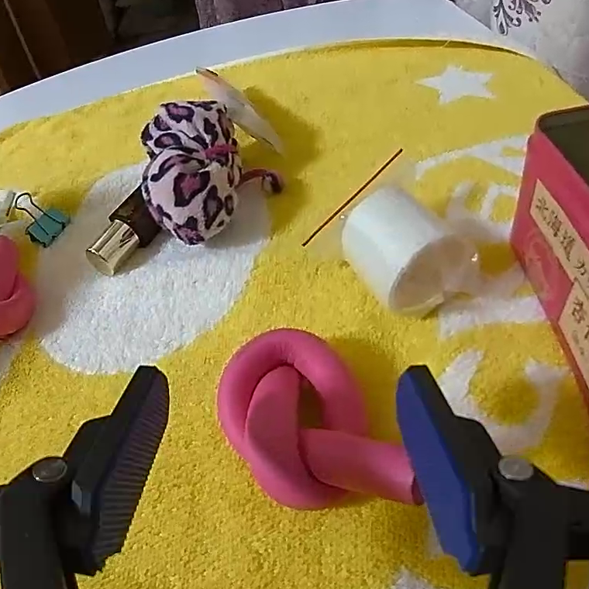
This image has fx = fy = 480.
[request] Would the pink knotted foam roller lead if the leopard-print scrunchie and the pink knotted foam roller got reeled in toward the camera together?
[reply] yes
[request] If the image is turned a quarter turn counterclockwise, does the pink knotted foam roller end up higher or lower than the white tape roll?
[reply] lower
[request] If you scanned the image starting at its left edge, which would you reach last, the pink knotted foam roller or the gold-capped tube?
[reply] the pink knotted foam roller
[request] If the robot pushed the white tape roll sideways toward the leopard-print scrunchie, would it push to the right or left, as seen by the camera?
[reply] left
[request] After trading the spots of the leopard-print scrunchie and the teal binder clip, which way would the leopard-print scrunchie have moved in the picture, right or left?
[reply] left
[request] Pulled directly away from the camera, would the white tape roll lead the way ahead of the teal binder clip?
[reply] no
